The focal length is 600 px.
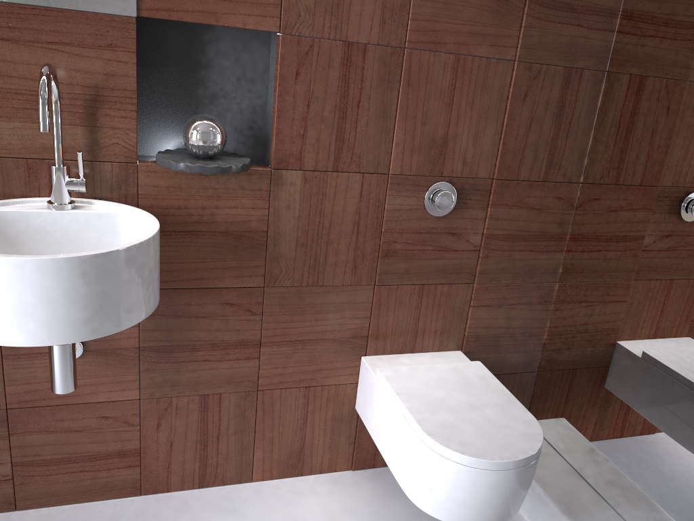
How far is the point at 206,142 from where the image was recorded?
4.50 feet

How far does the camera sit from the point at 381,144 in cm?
157

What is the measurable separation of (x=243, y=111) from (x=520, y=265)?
36.5 inches

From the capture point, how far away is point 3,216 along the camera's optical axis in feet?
4.20

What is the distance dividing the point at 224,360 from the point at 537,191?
39.9 inches

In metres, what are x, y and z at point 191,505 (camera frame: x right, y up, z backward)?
(-0.44, -0.69, -1.70)

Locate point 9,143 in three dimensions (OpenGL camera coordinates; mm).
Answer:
(-735, 254, -1307)

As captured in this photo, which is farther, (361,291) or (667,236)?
(361,291)

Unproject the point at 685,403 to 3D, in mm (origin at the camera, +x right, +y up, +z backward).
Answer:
(813, -342, -1443)

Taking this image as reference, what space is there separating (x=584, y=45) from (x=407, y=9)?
1.72 ft

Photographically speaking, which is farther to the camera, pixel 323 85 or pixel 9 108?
pixel 323 85

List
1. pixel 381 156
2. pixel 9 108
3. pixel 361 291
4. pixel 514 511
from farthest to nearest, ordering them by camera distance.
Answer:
pixel 361 291
pixel 381 156
pixel 514 511
pixel 9 108

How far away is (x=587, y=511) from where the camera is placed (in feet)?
5.43

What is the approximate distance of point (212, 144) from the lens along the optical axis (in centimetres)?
138

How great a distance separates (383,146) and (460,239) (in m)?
0.37

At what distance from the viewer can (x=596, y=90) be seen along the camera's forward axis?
1691mm

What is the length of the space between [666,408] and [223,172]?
1.22m

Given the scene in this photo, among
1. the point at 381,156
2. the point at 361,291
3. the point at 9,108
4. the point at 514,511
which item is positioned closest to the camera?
the point at 9,108

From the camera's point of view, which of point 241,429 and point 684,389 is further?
point 241,429

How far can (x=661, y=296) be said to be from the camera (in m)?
1.51

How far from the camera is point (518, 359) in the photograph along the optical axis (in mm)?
1946

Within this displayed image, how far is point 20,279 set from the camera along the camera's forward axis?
39.9 inches

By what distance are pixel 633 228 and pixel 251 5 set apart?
1.12 metres
